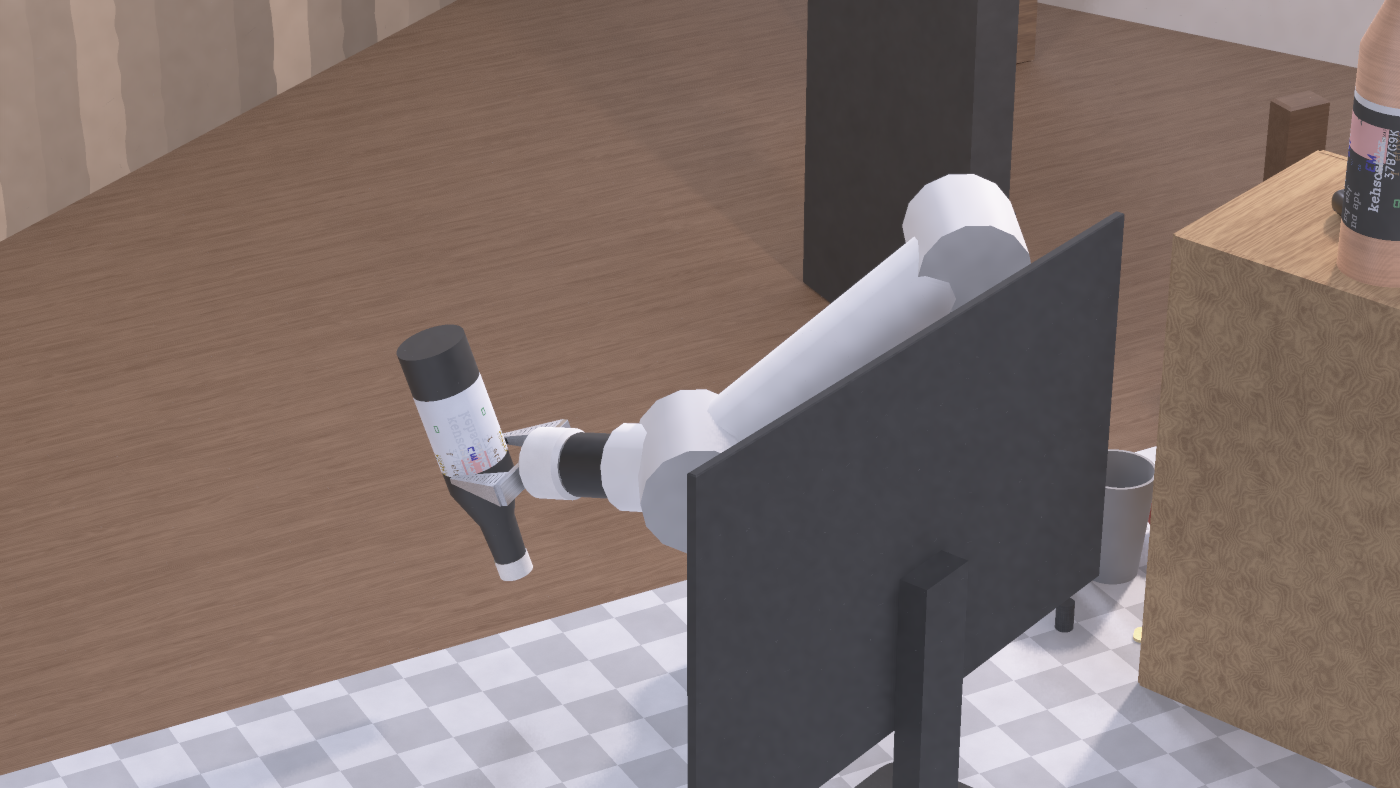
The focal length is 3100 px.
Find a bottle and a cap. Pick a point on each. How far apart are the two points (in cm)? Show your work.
Bottle: pixel (464, 434), depth ≈ 260.6 cm
Cap: pixel (1065, 616), depth ≈ 278.1 cm
Gap across the image ≈ 55.1 cm
Depth gap = 278.1 - 260.6 = 17.5 cm
Straight-line distance = sqrt(gap across the image^2 + depth gap^2) = sqrt(55.1^2 + 17.5^2) = 57.8 cm
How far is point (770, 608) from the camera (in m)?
2.20
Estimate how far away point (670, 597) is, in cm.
284.1
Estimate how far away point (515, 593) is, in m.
4.28
